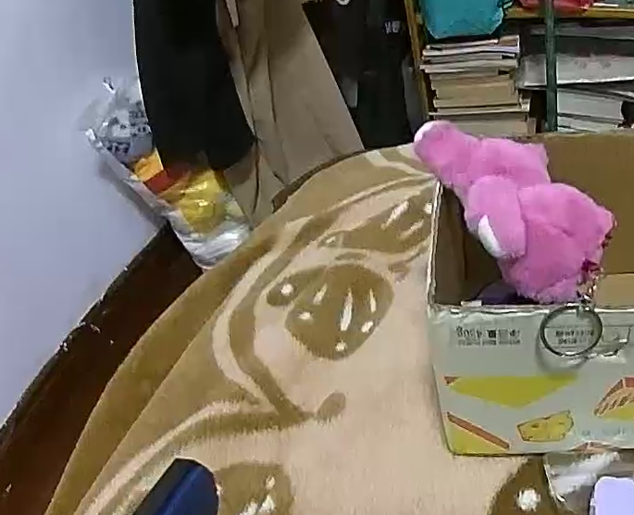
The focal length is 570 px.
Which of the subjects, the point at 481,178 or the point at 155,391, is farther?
the point at 155,391

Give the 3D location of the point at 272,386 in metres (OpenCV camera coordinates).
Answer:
(-0.032, 0.086, 0.380)

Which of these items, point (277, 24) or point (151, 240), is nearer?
point (277, 24)

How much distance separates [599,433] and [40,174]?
106.6 cm

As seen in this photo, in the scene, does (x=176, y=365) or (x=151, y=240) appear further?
(x=151, y=240)

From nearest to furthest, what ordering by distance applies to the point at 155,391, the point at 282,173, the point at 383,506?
the point at 383,506, the point at 155,391, the point at 282,173

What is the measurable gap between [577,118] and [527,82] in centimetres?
12.9

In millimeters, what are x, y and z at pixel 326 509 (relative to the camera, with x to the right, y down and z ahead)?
(1, 135, 287)

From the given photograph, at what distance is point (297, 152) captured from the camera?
1196 millimetres

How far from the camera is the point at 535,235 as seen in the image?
22.3 cm

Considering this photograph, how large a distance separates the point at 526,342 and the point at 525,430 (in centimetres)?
6.8

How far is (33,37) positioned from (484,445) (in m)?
1.072

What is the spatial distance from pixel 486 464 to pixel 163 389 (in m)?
0.261

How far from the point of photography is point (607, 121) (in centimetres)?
103.5

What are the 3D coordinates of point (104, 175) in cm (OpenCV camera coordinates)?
(-46.1, -17.6, 115.7)

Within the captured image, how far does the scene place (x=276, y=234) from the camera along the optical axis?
1.809 feet

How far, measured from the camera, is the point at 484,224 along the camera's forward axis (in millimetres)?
230

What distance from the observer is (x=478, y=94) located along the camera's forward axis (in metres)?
1.083

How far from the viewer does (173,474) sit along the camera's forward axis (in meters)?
0.102

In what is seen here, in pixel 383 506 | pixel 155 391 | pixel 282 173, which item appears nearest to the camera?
pixel 383 506

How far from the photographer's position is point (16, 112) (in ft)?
3.126

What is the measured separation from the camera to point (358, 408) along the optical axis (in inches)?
13.19

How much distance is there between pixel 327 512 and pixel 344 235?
26.2 cm
